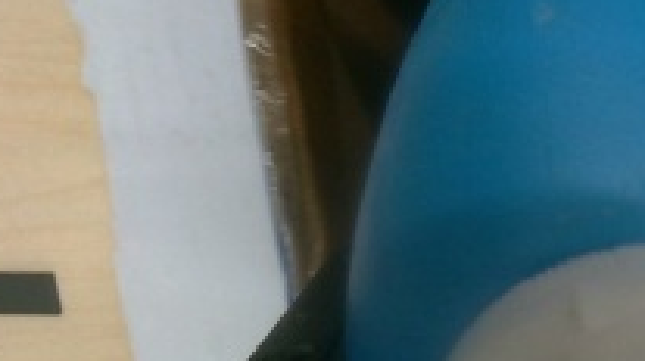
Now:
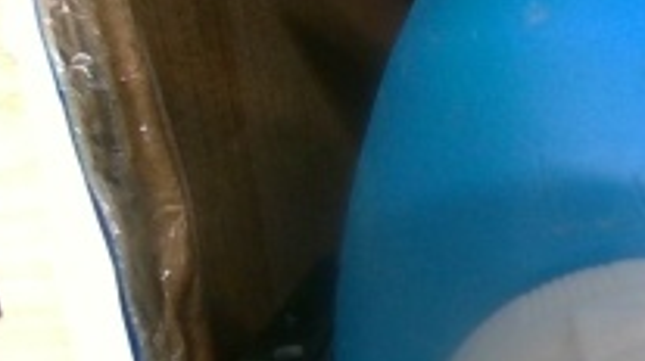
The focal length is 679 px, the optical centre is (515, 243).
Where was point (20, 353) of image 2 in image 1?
[79, 345]
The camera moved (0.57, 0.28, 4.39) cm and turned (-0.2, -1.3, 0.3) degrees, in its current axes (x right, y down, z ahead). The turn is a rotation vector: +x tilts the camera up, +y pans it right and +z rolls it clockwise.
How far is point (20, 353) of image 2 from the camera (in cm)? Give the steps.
Match in image 1: (79, 345)
Lens distortion: small
Corrected for the turn = (79, 345) rotated by (0.2, 1.3, -0.3) degrees = (101, 343)
Shift in x = 101 - 20 = 81 px
Pixels from centre = 101 - 515 = -414 px
Depth = (focal length · move right - pixels from centre · move ahead) / shift = (679 · 0.57 - (-414) · 4.39) / 81 = (387.03 - (-1817.46)) / 81 = 2204.49 / 81 = 27.2 cm
